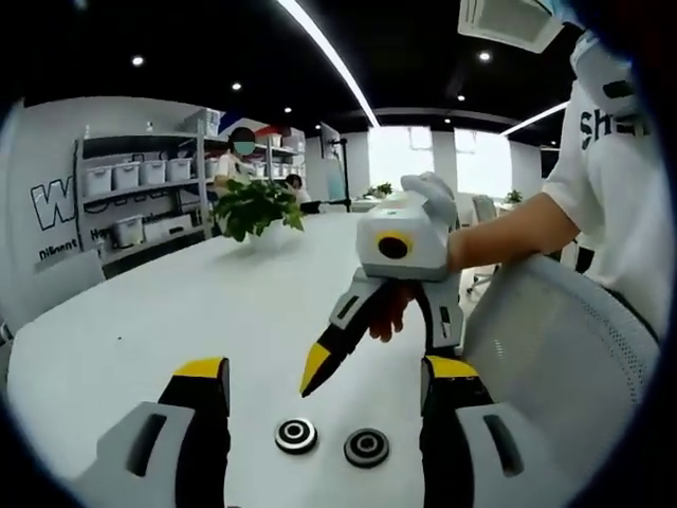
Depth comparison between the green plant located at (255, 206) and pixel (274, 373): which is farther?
I think the green plant located at (255, 206).

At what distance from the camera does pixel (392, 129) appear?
Roughly 488.1 cm from the viewpoint.

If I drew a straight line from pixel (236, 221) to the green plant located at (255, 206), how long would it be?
About 9.5 cm.

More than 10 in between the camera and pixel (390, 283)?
No.

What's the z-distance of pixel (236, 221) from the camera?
It's roughly 78.0 cm from the lens.

